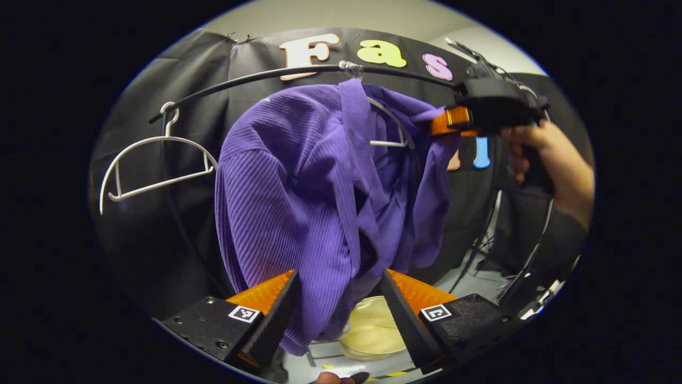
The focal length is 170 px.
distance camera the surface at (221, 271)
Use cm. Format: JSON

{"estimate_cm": 47.0}

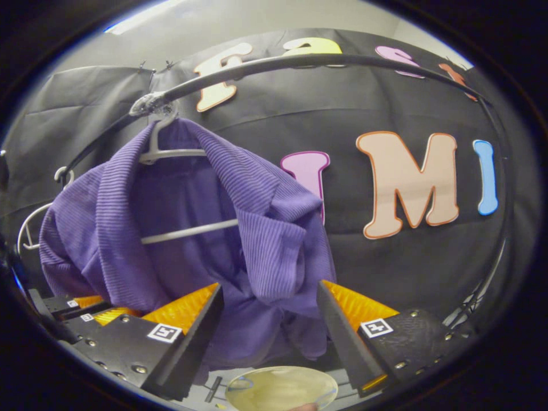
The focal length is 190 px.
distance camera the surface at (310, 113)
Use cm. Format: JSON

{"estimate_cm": 43.1}

